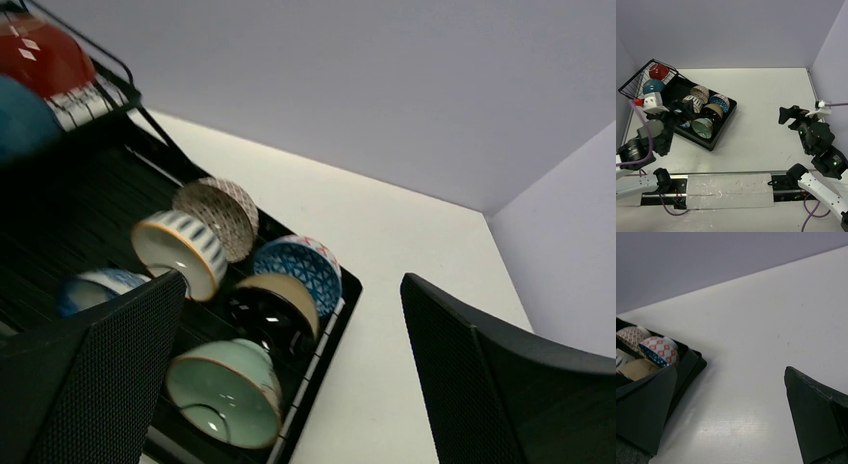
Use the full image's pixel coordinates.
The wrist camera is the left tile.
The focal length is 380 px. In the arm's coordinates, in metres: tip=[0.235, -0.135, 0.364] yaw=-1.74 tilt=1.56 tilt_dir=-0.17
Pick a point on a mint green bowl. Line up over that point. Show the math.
Mint green bowl: at (226, 391)
Where the gripper would land: (157, 438)
Offset right in the image: about 0.050 m
Offset up in the image: about 0.036 m
Image right, in the arm's axes = (cos(yaw), sin(yaw)) = (cos(-1.74), sin(-1.74)) = (-0.168, -0.986)
Image up, in the arm's axes = (-sin(yaw), cos(yaw)) = (0.986, -0.168)
Move = offset right * image right + offset up * image up = 0.050 * (-0.168, -0.986) + 0.036 * (0.986, -0.168) = (0.027, -0.055) m
Goal = tip + move = (0.235, -0.135) + (0.027, -0.055) = (0.262, -0.190) m
Distance to move = sqrt(0.027^2 + (-0.055)^2) = 0.061 m
Lined up already (within 0.02 m)? 0.061 >= 0.02, so no
